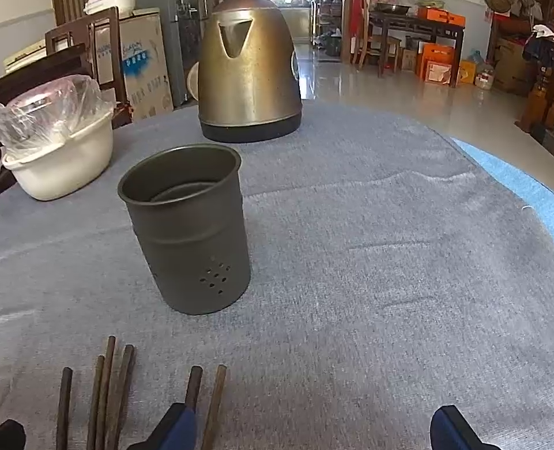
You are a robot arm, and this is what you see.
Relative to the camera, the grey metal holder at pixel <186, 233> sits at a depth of 8.0 in.
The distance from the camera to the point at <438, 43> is 132.6 in.
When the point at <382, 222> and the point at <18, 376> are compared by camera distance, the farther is the point at <382, 222>.
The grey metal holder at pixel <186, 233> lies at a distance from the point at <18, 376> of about 6.9 in.
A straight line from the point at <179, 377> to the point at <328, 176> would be 10.4 in long.
